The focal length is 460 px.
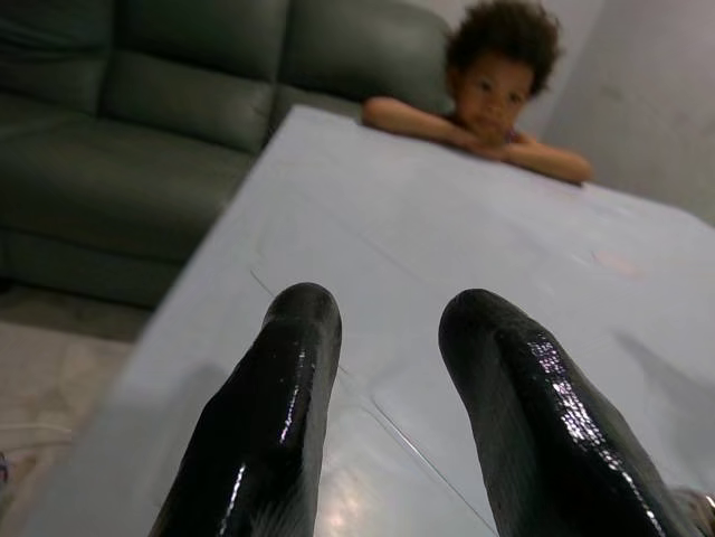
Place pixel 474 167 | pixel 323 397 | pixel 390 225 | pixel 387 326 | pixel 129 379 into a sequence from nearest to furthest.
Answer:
pixel 323 397, pixel 129 379, pixel 387 326, pixel 390 225, pixel 474 167

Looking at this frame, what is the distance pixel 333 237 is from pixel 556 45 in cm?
72.2

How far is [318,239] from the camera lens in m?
0.335

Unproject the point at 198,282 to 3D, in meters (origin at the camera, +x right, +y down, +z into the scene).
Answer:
(-0.090, 0.009, 0.246)

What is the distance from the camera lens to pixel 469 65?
82.2cm

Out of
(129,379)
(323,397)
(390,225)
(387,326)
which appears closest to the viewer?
(323,397)

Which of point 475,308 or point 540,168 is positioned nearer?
point 475,308

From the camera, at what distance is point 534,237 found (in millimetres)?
486

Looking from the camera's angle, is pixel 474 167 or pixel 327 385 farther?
pixel 474 167

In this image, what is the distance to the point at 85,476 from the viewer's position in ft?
0.453

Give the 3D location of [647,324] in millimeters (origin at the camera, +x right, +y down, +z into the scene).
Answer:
(230, 48, 367)

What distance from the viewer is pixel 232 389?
6.4 cm

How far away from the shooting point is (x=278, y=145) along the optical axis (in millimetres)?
523

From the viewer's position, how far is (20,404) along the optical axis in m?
0.896

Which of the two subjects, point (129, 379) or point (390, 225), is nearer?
point (129, 379)

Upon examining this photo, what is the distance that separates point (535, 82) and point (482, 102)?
113 millimetres

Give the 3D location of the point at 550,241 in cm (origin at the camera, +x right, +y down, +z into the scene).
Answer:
(20.3, -2.7, 49.4)

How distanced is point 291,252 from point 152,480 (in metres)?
0.182

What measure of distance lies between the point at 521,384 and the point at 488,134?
0.842m

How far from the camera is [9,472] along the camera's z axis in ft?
2.626

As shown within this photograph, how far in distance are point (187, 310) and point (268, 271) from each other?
0.064 meters

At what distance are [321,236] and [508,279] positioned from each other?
0.156 m

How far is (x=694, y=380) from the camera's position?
30.7cm
